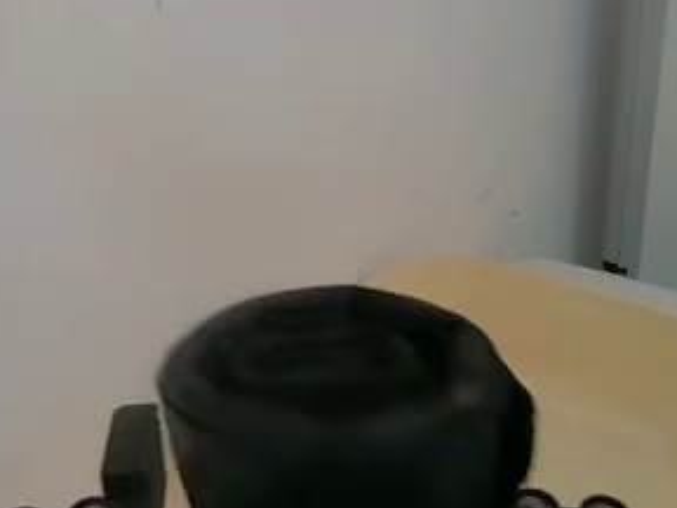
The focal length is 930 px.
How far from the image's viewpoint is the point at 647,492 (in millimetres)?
503

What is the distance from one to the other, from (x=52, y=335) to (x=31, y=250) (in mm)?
40

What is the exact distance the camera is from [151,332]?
43.9 centimetres

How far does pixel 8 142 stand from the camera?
35.0 cm

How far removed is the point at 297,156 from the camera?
0.496m

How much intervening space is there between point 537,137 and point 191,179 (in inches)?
14.66

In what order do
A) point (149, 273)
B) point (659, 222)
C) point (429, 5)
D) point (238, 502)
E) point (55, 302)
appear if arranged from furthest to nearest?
point (659, 222)
point (429, 5)
point (149, 273)
point (55, 302)
point (238, 502)

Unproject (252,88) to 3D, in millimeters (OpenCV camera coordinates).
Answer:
(-42, -79, 455)

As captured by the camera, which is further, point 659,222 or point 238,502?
point 659,222

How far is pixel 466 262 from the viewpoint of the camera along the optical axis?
576 mm

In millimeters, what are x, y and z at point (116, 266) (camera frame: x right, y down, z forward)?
(-99, 6, 410)

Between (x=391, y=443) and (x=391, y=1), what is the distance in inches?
17.27

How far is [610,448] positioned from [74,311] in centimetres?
31.7

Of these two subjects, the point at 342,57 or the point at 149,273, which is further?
the point at 342,57

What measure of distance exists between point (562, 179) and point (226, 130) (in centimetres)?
42.9

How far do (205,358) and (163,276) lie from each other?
304mm

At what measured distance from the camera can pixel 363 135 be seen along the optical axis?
0.540 m

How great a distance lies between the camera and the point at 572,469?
523 millimetres

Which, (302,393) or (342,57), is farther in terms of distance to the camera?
(342,57)

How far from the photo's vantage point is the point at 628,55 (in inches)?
28.90

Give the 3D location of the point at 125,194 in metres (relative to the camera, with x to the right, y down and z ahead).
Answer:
(-0.093, -0.026, 0.405)

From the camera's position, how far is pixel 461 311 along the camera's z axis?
590mm

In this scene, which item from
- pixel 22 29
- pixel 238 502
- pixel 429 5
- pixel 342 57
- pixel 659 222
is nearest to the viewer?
pixel 238 502
